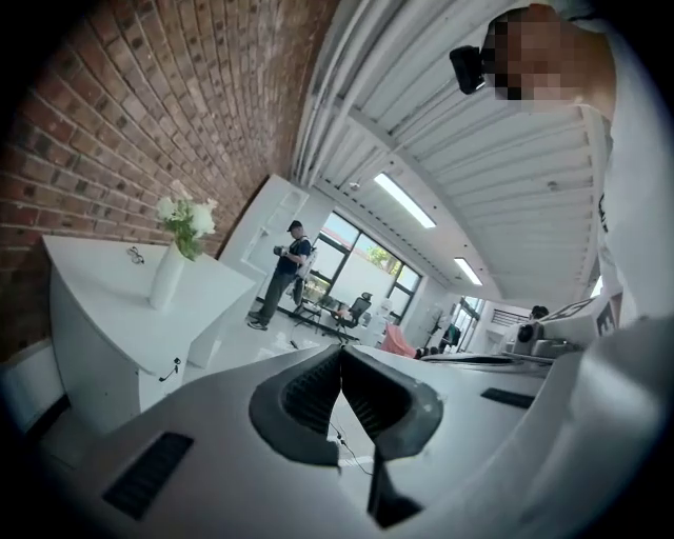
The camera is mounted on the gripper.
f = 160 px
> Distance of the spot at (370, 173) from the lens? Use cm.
Its depth is about 235.2 cm.
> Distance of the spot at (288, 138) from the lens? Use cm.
Its depth is about 153.5 cm.
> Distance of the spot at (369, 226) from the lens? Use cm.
Its depth is about 367.4 cm.
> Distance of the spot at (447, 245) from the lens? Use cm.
Its depth is about 312.0 cm.
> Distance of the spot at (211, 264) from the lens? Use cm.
Its depth is about 98.2 cm.
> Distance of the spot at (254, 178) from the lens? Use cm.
Its depth is about 147.4 cm.
